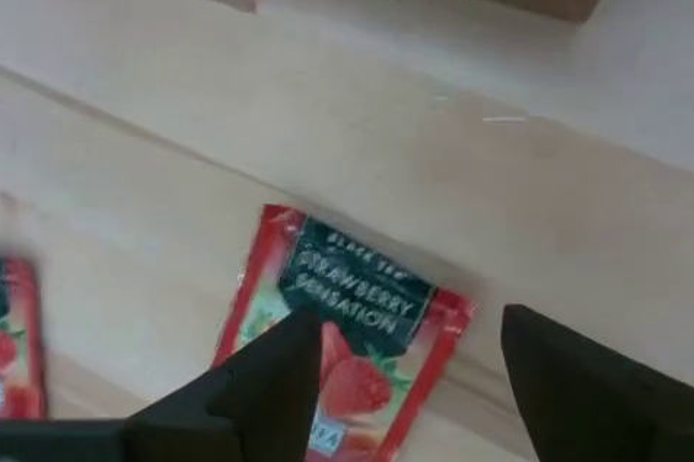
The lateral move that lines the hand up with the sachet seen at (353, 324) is 1.5cm to the left.
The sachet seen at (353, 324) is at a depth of 13.6cm.
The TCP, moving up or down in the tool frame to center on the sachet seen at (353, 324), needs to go 1.5cm down.
